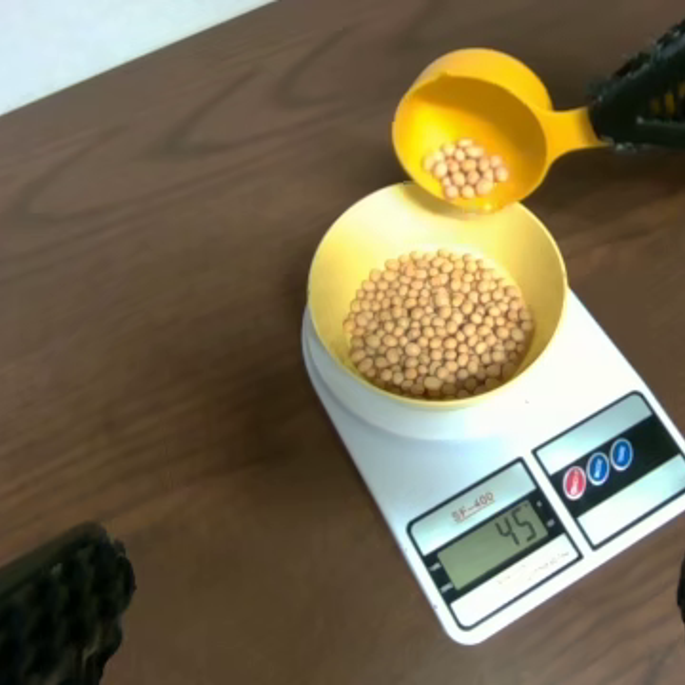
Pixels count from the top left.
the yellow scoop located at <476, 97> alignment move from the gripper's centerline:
right: 2.7 cm, up: 5.3 cm
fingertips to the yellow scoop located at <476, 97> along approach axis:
18.3 cm
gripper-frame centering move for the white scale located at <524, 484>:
right: 5.8 cm, down: 12.6 cm
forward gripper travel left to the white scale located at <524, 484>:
17.5 cm
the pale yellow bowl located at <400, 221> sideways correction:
left: 0.3 cm
